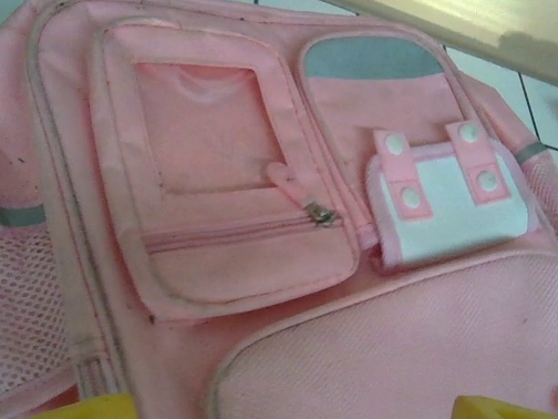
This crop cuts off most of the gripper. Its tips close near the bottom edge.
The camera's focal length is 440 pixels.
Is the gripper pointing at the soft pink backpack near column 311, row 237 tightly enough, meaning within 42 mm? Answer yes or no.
yes
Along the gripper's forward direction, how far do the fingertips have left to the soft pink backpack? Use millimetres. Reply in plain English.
133 mm forward.
